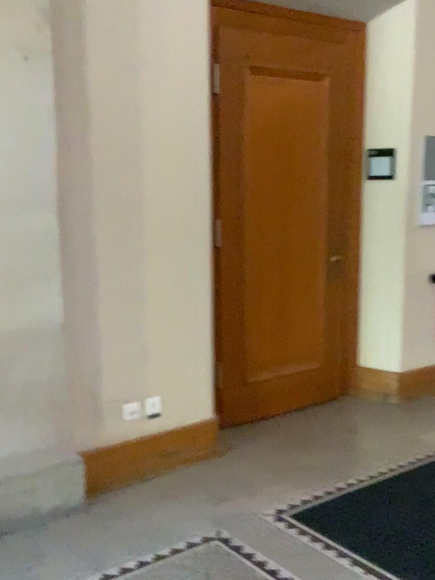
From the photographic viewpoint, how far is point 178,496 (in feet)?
11.5

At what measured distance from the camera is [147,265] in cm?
368

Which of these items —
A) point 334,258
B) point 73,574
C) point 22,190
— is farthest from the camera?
point 334,258

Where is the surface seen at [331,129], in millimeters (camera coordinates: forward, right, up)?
(4677, 735, 1036)

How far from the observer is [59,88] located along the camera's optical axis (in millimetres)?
3287

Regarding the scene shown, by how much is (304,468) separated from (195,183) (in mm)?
1599

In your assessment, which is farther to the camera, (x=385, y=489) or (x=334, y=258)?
(x=334, y=258)

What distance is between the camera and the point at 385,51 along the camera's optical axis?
4713 millimetres

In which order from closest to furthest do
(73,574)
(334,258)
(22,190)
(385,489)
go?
(73,574)
(22,190)
(385,489)
(334,258)

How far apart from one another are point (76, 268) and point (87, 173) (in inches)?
17.6

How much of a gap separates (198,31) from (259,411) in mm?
2303

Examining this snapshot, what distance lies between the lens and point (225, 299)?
4.36 metres

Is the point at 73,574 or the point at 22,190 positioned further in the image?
the point at 22,190

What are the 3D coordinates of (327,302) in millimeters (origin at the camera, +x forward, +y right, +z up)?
(4856, 742, -86)

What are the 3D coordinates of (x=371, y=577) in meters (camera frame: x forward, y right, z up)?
(2.75, 0.59, -1.11)

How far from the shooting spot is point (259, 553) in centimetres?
296

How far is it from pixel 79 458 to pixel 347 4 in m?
3.09

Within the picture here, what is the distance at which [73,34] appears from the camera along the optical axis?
330cm

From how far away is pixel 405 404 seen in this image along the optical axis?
4.85 meters

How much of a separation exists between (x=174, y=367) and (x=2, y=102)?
1564 millimetres

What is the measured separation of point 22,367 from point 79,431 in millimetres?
484

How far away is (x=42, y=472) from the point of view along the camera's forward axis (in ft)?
11.0
